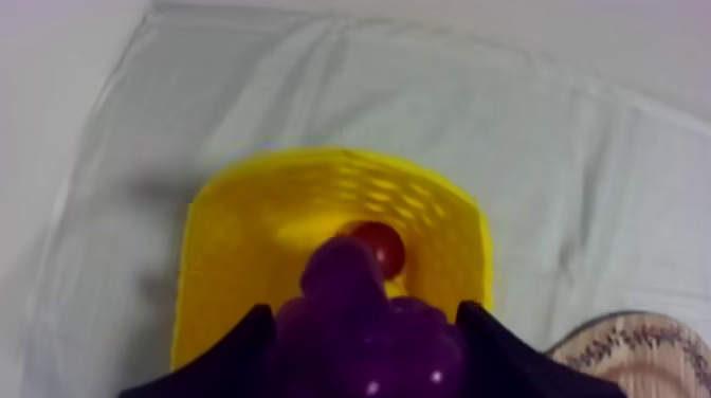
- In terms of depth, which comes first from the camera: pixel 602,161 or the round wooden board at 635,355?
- The round wooden board at 635,355.
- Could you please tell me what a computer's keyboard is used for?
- A keyboard is used to type text and enter commands into a computer.
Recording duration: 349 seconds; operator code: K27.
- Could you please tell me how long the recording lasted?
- The recording lasted 349 seconds.
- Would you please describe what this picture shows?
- A dark gripper holds a purple, grape-like bunch over a yellow basket with a round red object inside, on a silvery-grey sheet beside a round wooden piece.
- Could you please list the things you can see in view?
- Yellow basket, purple grape-like bunch, round red object, gripper fingers, silvery-grey sheet, round wooden piece
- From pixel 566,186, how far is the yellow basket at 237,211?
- 314 mm.
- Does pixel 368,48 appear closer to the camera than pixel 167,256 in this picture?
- No.
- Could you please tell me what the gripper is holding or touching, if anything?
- A purple, grape-like bunch
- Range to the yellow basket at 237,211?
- 287 mm.
